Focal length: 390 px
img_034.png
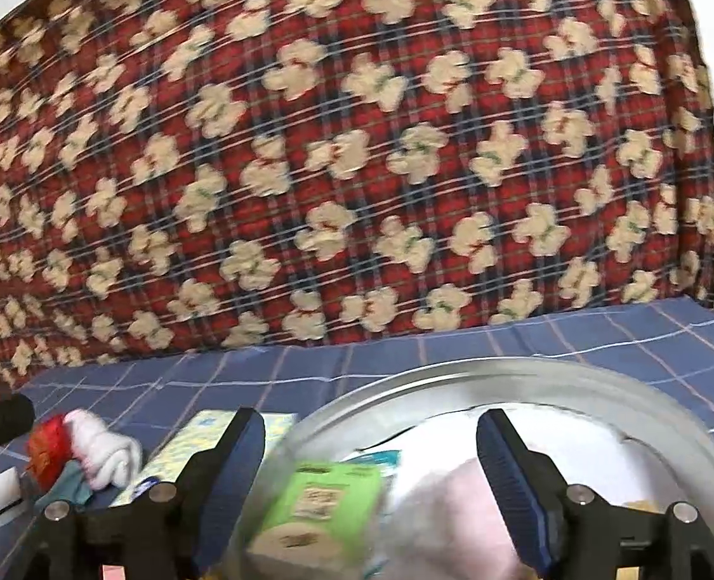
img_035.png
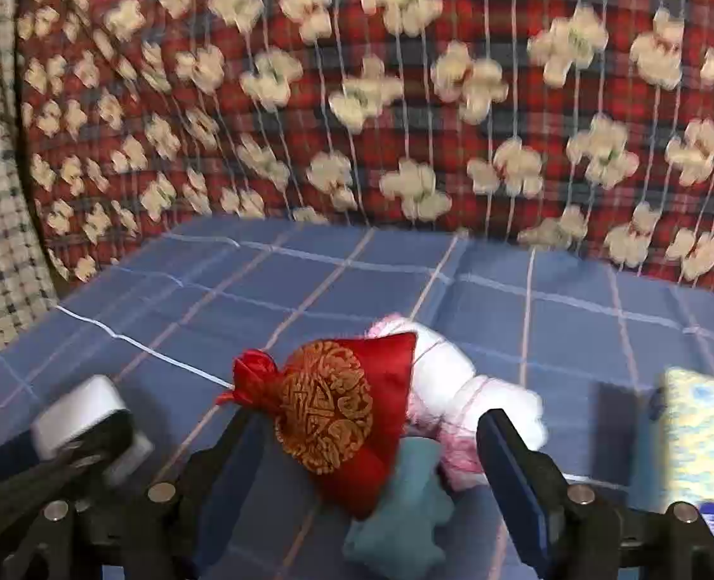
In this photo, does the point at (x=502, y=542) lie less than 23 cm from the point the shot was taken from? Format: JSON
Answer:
{"result": true}
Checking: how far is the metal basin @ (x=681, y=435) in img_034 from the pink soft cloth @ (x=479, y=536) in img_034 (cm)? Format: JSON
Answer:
{"result_cm": 15}
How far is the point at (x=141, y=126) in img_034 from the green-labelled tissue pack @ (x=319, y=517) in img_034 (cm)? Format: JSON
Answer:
{"result_cm": 51}
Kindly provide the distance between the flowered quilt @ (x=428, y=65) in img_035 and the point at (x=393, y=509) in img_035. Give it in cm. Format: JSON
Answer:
{"result_cm": 35}
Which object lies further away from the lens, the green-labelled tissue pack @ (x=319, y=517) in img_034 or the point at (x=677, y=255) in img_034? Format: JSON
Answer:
{"result": "point at (x=677, y=255) in img_034"}
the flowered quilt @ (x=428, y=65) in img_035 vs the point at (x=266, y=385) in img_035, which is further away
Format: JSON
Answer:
{"result": "flowered quilt @ (x=428, y=65) in img_035"}
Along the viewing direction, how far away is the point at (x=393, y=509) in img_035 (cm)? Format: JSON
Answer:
{"result_cm": 13}
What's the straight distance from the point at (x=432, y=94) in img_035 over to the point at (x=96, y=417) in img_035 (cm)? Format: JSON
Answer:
{"result_cm": 37}
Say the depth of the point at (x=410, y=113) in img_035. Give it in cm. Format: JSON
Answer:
{"result_cm": 36}
